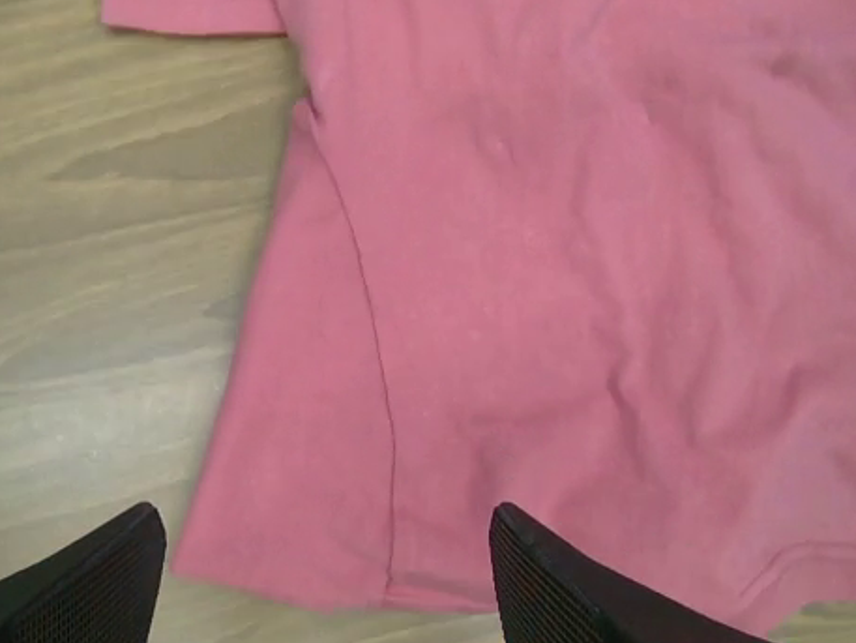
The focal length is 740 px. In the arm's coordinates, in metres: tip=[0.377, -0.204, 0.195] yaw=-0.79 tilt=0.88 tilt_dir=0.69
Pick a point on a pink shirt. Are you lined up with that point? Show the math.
Pink shirt: pixel (604, 265)
Spot straight below the gripper: (297, 471)
Offset right in the image ~ 0.141 m
Offset up in the image ~ 0.094 m
Image right, in the arm's axes = (cos(yaw), sin(yaw)) = (cos(-0.79), sin(-0.79)) = (0.704, -0.710)
Image up, in the arm's axes = (-sin(yaw), cos(yaw)) = (0.710, 0.704)
Move = offset right * image right + offset up * image up = 0.141 * (0.704, -0.710) + 0.094 * (0.710, 0.704) = (0.166, -0.034) m
New position = tip + move = (0.377, -0.204) + (0.166, -0.034) = (0.543, -0.238) m
Length of the move = sqrt(0.166**2 + (-0.034)**2) = 0.169 m
Lined up (within 0.02 m)? 0.169 >= 0.02, so no
